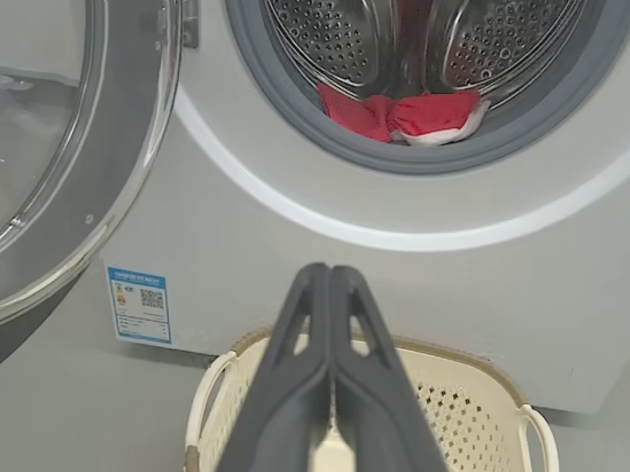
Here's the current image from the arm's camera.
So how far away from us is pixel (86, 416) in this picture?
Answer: That's 0.574 m.
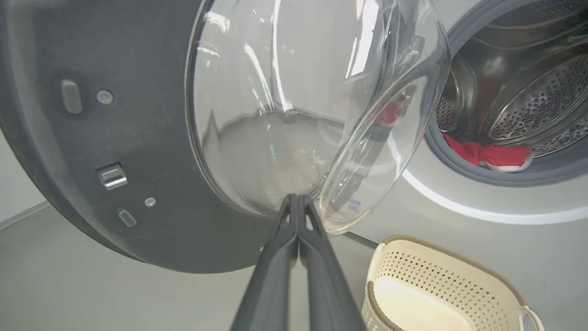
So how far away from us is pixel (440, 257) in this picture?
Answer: That's 0.443 m.
